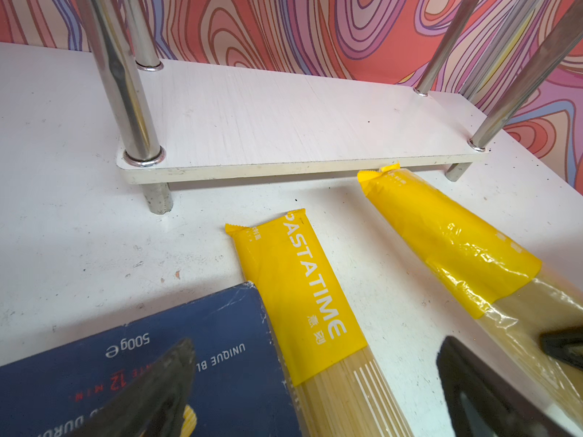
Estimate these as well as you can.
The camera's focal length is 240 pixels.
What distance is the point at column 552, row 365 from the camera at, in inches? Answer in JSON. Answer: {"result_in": 6.9}
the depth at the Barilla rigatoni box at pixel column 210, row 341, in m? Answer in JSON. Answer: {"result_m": 0.143}
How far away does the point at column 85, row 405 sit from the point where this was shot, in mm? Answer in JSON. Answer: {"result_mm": 123}
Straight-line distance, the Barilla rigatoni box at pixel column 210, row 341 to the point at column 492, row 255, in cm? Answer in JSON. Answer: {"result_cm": 21.9}
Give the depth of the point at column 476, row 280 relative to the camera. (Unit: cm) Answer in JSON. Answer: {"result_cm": 19.4}
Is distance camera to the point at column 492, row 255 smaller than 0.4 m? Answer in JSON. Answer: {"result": true}
